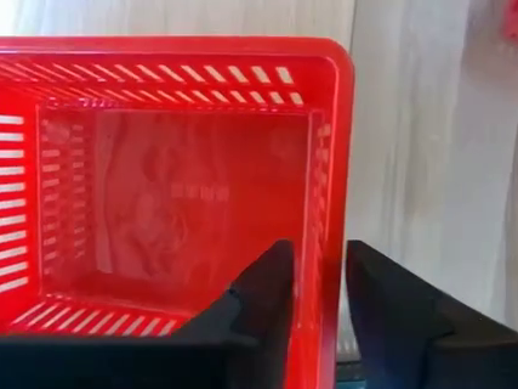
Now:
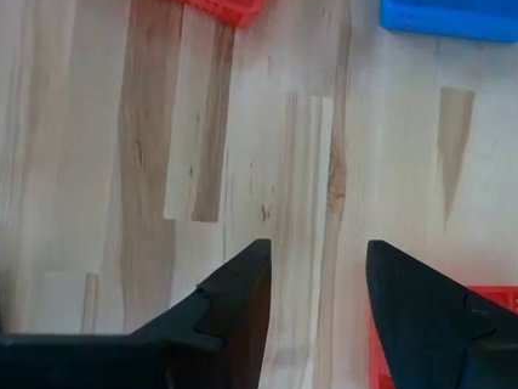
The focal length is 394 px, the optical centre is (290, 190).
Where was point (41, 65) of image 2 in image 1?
[419, 147]
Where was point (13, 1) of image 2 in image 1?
[389, 75]
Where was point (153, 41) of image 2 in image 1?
out of view
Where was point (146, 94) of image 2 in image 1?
out of view
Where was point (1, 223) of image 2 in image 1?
hidden
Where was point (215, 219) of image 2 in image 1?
out of view
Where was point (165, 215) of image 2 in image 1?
out of view
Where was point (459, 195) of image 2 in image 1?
out of view
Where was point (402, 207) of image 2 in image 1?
out of view
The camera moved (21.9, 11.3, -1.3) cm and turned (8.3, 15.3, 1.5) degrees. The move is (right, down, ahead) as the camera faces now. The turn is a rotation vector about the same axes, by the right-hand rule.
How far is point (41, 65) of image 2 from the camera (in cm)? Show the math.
Match in image 1: (419, 147)
Lens distortion: small
Corrected for the turn = (419, 147) rotated by (-8.3, -15.3, -1.5) degrees = (309, 203)
Parallax in x = 309 - 41 = 268 px
Pixels from centre = 309 - 290 = 19 px
Depth = (focal length · move right - pixels from centre · move ahead) / parallax = (394 · 21.9 - 19 · (-1.3)) / 268 = (8628.6 - (-24.7)) / 268 = 8653.3 / 268 = 32.3 cm
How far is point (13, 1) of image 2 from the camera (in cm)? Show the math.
Match in image 1: (389, 75)
Lens distortion: small
Corrected for the turn = (389, 75) rotated by (-8.3, -15.3, -1.5) degrees = (278, 136)
Parallax in x = 278 - 13 = 265 px
Pixels from centre = 278 - 290 = -12 px
Depth = (focal length · move right - pixels from centre · move ahead) / parallax = (394 · 21.9 - (-12) · (-1.3)) / 265 = (8628.6 - 15.6) / 265 = 8613 / 265 = 32.5 cm
